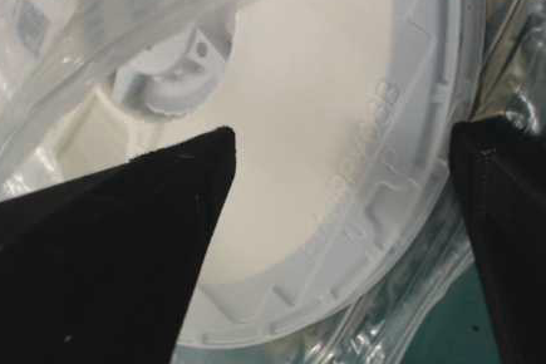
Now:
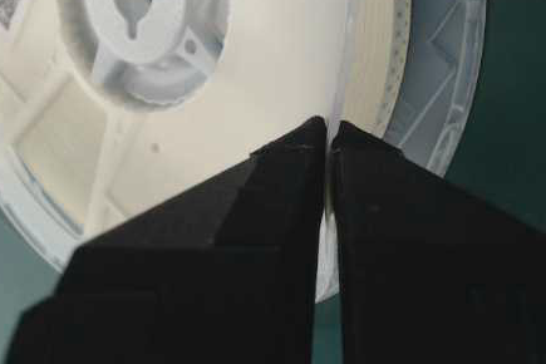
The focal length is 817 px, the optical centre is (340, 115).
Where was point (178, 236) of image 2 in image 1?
on the gripper
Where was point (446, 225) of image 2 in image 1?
on the gripper
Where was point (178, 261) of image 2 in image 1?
on the gripper
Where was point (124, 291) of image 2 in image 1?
on the gripper
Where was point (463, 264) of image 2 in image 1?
on the gripper
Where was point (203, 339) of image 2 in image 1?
on the gripper
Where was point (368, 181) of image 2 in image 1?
on the gripper
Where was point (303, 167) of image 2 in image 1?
on the gripper
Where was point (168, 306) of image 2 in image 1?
on the gripper
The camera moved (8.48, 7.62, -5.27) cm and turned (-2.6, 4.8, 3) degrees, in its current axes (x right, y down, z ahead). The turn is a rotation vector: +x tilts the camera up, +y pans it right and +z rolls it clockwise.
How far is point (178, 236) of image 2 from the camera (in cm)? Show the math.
Same point in image 1: it moves with the camera, so can't triangulate
Depth ≈ 9.1 cm
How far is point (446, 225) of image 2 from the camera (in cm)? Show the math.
Same point in image 1: it moves with the camera, so can't triangulate
Depth ≈ 9.3 cm
